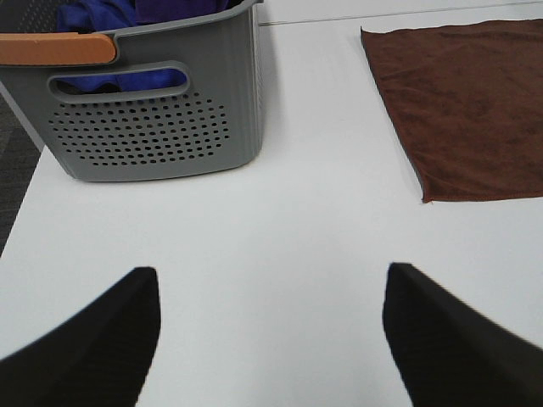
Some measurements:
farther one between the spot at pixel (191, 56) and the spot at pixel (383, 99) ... the spot at pixel (383, 99)
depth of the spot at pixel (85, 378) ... 75 millimeters
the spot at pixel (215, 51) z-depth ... 353 millimeters
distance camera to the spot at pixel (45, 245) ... 432 millimeters
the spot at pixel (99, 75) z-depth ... 352 millimeters
